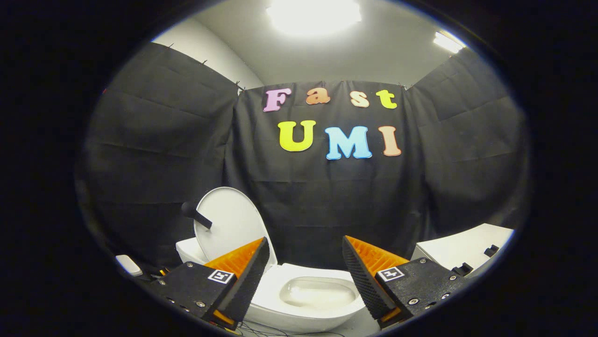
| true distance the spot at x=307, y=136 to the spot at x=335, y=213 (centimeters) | 73 |
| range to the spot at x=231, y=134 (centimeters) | 125 |
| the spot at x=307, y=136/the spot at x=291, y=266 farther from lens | spot at x=307, y=136 |
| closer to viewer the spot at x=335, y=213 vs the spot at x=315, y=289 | spot at x=315, y=289 |
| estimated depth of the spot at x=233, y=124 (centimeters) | 125 |
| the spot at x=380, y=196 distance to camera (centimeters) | 110 |
